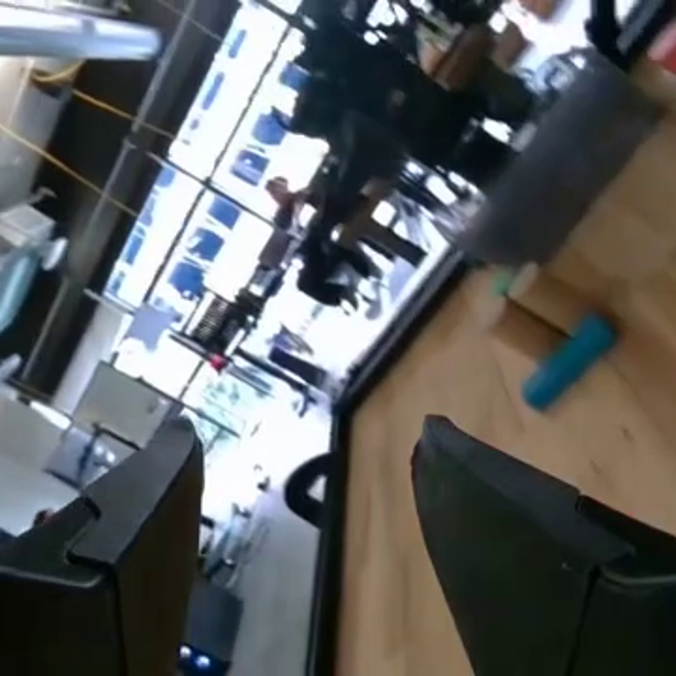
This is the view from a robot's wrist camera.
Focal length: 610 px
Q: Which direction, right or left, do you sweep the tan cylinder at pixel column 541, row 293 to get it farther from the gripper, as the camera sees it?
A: right
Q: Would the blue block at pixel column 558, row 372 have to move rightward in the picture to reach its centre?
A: no
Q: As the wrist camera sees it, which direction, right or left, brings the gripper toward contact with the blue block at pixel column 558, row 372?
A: right
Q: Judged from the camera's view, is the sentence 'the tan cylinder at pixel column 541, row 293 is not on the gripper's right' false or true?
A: false
